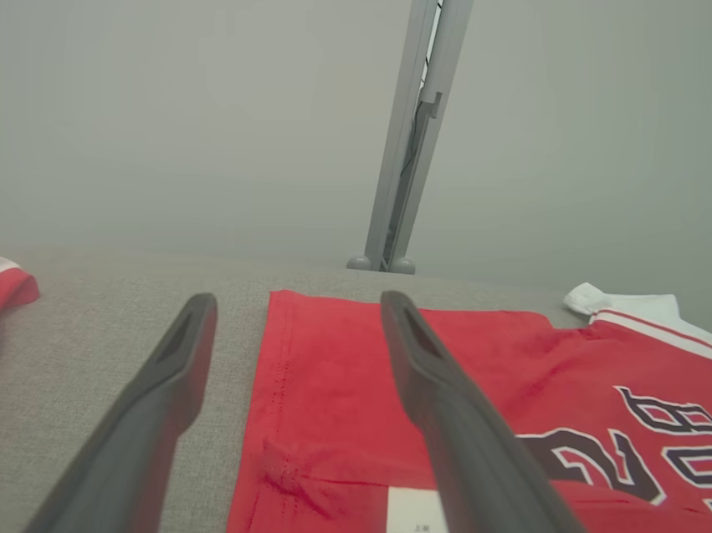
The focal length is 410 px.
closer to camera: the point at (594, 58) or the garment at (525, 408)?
garment at (525, 408)
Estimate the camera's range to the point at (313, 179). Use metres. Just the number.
0.626
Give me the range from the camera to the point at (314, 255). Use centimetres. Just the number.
69.0
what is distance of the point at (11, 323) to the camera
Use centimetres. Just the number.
24.8
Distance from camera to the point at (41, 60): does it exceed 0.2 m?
Yes
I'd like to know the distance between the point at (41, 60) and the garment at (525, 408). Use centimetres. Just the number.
69.4
